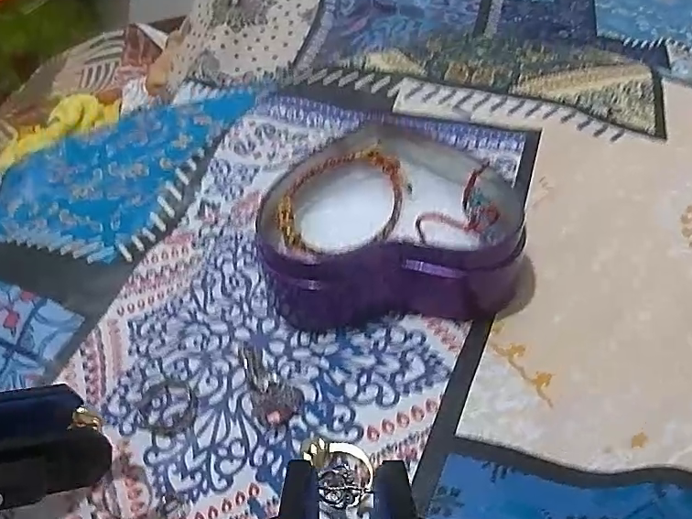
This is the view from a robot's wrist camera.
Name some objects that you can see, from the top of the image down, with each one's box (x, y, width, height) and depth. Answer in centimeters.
1. purple heart-shaped box: [257, 124, 269, 206], 19.5 cm
2. beaded bracelet: [276, 146, 129, 109], 23.7 cm
3. beaded bracelet: [415, 165, 86, 79], 21.0 cm
4. silver earring: [238, 344, 66, 85], 19.4 cm

